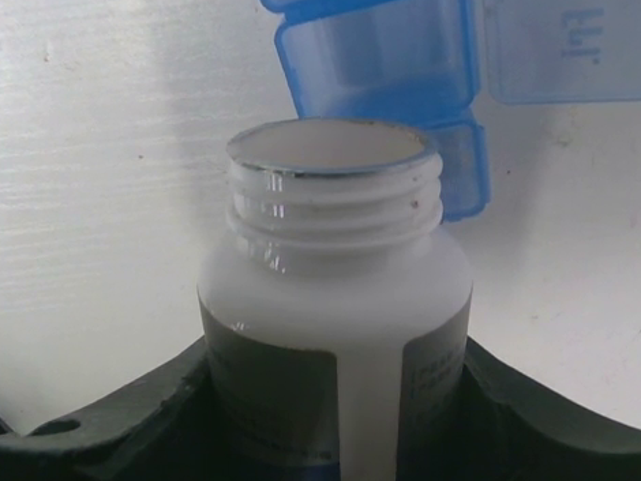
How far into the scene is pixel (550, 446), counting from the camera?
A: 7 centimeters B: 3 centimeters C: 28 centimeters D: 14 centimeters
A: 7 centimeters
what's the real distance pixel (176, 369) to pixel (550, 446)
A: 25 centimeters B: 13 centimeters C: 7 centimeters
C: 7 centimeters
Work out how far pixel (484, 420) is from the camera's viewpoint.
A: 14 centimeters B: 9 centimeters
B: 9 centimeters
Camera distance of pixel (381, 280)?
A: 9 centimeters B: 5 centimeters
A: 9 centimeters
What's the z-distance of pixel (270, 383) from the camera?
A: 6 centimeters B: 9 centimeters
B: 9 centimeters
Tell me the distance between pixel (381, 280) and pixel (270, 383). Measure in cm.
3 centimeters.
